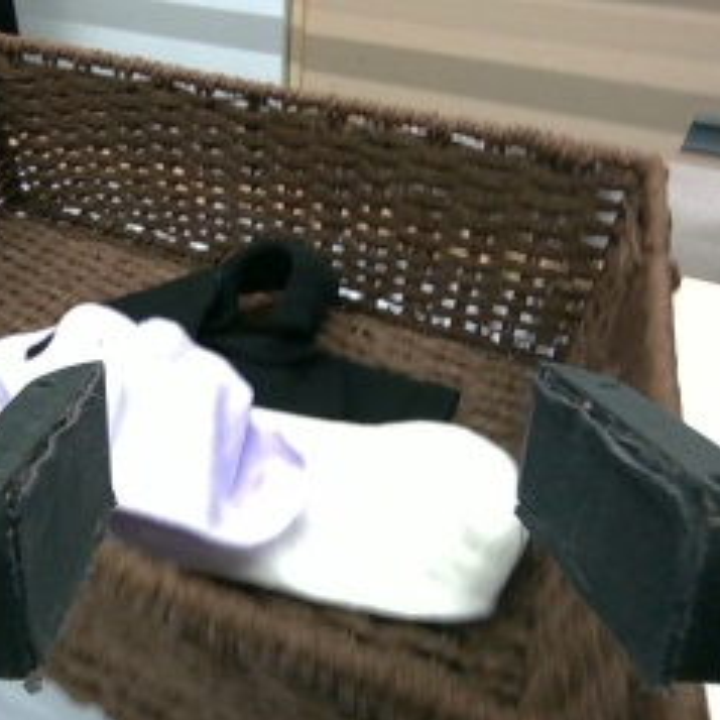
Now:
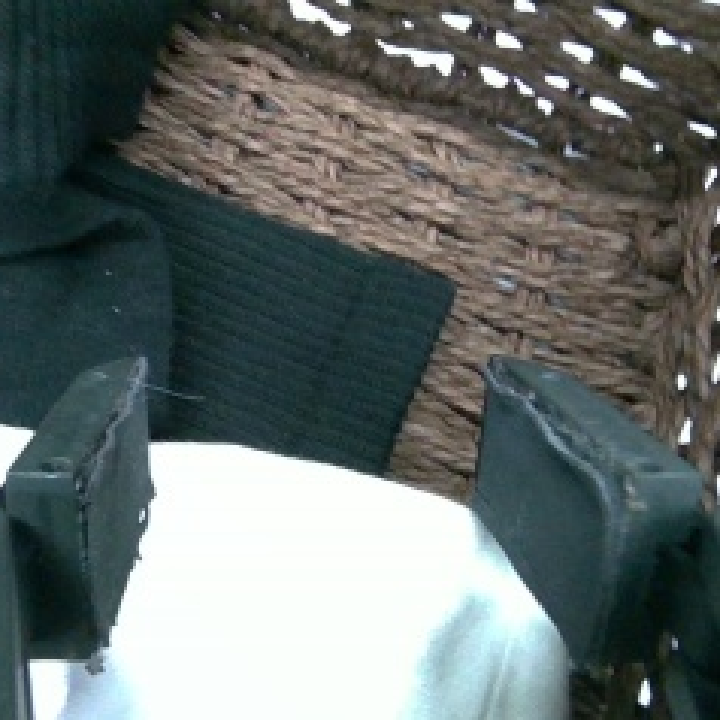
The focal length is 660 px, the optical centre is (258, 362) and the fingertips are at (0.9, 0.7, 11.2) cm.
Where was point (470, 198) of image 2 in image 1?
[465, 367]
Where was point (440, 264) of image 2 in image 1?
[454, 388]
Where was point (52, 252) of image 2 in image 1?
[293, 364]
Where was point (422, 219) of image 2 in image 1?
[443, 374]
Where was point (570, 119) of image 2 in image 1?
[507, 342]
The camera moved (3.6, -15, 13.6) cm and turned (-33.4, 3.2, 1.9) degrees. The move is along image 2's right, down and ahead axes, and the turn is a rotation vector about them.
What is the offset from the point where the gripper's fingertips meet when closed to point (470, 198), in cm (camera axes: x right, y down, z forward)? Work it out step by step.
Match in image 1: (465, 367)
Lens distortion: small
Without the rotation = (465, 367) rotated by (33.4, -3.2, -1.9) degrees = (453, -70)
Shift in y = -70 - 198 = -268 px
Pixels from centre = -70 - 362 = -432 px
Depth = (focal length * move down - pixels from centre * move ahead) / shift = (660 * (-15) - (-432) * 13.6) / (-268) = (-9900 - (-5875.2)) / (-268) = -4024.8 / (-268) = 15.0 cm
Right of the camera = (x - centre x) * depth / focal length = (470 - 258) * 15.0 / 660 = 4.8 cm
Down from the camera = (y - centre y) * depth / focal length = (198 - 362) * 15.0 / 660 = -3.7 cm
Offset = (right, down, depth) - fingertips = (4.8, -3.7, 15.0) - (0.9, 0.7, 11.2) = (3.9, -4.4, 3.8) cm
Would the fingertips close on that exact spot? no
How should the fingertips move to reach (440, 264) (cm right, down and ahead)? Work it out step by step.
Match in image 1: (454, 388)
Lens distortion: small
Without the rotation = (454, 388) rotated by (33.4, -3.2, -1.9) degrees = (437, -41)
Shift in y = -41 - 264 = -305 px
Pixels from centre = -41 - 362 = -403 px
Depth = (focal length * move down - pixels from centre * move ahead) / shift = (660 * (-15) - (-403) * 13.6) / (-305) = (-9900 - (-5480.8)) / (-305) = -4419.2 / (-305) = 14.5 cm
Right of the camera = (x - centre x) * depth / focal length = (440 - 258) * 14.5 / 660 = 4.0 cm
Down from the camera = (y - centre y) * depth / focal length = (264 - 362) * 14.5 / 660 = -2.2 cm
Offset = (right, down, depth) - fingertips = (4.0, -2.2, 14.5) - (0.9, 0.7, 11.2) = (3.1, -2.9, 3.3) cm
Would the fingertips close on that exact spot? no
